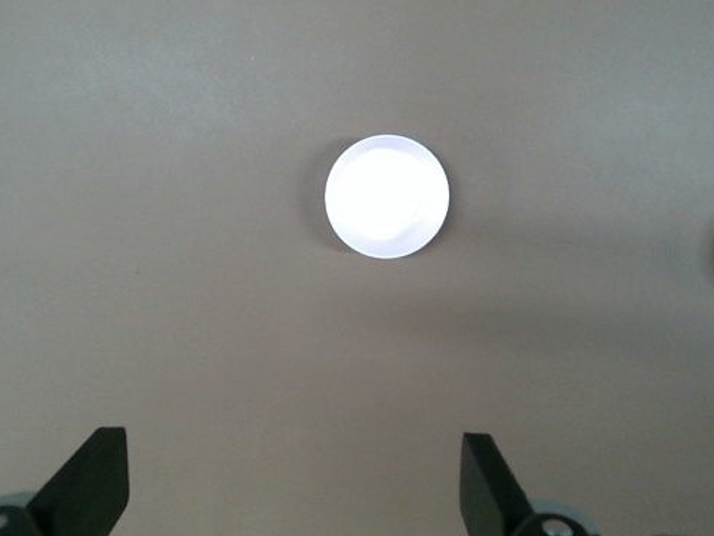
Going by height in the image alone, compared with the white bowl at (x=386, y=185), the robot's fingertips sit lower.
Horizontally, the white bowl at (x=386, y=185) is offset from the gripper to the right.
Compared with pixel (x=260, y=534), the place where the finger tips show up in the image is higher.
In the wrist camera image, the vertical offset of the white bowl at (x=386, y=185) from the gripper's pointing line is 4 in up.
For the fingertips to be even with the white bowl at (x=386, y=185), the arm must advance 16 in.
